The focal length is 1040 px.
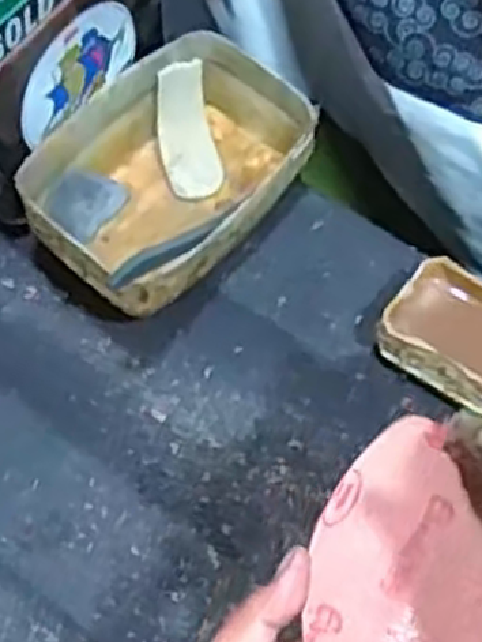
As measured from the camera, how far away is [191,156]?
2.322ft

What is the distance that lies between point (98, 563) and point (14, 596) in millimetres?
53

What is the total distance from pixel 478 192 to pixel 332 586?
48.3 centimetres

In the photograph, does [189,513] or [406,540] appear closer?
[406,540]

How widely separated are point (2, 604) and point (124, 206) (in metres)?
0.270

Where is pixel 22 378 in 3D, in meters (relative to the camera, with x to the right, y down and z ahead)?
(-0.140, 0.037, 0.659)

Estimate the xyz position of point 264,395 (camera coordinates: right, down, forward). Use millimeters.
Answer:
(15, 49, 674)

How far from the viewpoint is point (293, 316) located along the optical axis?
2.197 ft

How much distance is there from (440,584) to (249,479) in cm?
22.7

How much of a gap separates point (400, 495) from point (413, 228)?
2.138 feet

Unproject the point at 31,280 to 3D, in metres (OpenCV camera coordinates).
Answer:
(-0.144, -0.028, 0.711)

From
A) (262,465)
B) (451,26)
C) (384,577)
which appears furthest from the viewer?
(451,26)

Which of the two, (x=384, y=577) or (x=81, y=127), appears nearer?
(x=384, y=577)

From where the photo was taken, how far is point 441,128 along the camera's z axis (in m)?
0.811

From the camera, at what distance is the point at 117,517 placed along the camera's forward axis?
2.007ft

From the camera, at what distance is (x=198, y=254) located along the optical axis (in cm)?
62.3

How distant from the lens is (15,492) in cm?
61.5

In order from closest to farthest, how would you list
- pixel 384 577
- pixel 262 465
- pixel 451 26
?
1. pixel 384 577
2. pixel 262 465
3. pixel 451 26

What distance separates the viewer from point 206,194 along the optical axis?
2.295 ft

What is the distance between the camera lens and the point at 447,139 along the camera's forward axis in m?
0.815

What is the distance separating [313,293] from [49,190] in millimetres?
184

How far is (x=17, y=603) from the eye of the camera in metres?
0.596

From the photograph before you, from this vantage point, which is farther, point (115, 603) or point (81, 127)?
point (81, 127)
